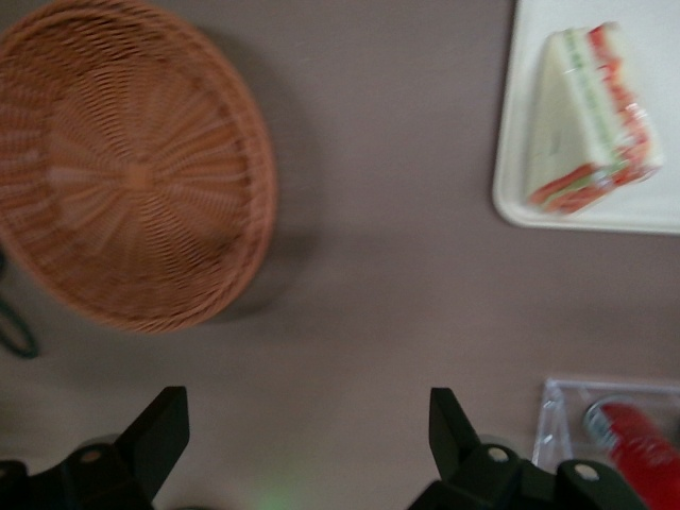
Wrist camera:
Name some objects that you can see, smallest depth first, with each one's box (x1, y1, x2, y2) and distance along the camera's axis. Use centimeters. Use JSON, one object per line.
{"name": "wrapped sandwich", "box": [527, 22, 663, 214], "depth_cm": 28.1}
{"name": "white tray", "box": [493, 0, 680, 234], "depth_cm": 32.1}
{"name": "red can", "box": [583, 397, 680, 510], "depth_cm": 33.3}
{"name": "brown wicker basket", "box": [0, 0, 276, 332], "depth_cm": 40.7}
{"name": "clear plastic container", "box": [532, 378, 680, 472], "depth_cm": 42.2}
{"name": "dark green loop", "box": [0, 299, 39, 359], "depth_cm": 49.2}

